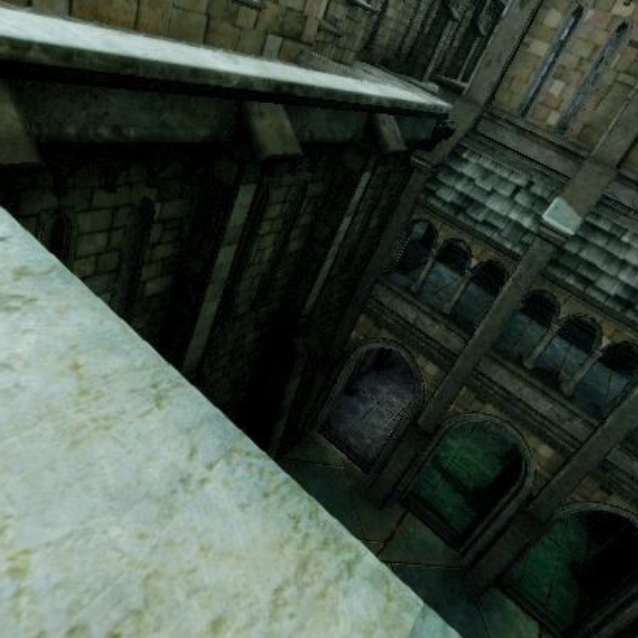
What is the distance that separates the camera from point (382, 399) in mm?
19002

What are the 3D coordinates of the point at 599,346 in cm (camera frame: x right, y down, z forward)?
(602, 54, 1073)

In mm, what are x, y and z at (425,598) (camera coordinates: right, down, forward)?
(2672, 6904, 13157)

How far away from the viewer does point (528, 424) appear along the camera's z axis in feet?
38.8

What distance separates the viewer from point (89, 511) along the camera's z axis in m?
1.03

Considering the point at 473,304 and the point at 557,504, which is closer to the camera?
the point at 557,504

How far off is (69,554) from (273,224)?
7536mm

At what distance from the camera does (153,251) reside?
6302 millimetres

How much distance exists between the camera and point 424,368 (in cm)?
1318

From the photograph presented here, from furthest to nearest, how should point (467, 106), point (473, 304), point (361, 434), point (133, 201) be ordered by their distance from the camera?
point (361, 434), point (473, 304), point (467, 106), point (133, 201)

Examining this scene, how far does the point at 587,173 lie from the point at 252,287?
24.5ft

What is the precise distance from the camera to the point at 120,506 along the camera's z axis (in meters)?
1.06

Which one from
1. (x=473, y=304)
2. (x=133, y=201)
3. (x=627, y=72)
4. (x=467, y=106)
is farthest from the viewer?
(x=473, y=304)

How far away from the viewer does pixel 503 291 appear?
11157 mm

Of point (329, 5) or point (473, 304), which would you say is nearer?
point (329, 5)

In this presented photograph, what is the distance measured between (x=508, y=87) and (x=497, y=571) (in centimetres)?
1185

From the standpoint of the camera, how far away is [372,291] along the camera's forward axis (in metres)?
13.3

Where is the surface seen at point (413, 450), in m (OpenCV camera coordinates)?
(2.48, 3.39, 13.47)

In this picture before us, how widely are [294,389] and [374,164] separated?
5.42 metres

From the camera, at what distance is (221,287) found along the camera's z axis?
7.21m

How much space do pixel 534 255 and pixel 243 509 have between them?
35.1 ft

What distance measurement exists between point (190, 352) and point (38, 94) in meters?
4.48

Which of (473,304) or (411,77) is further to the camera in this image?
(411,77)
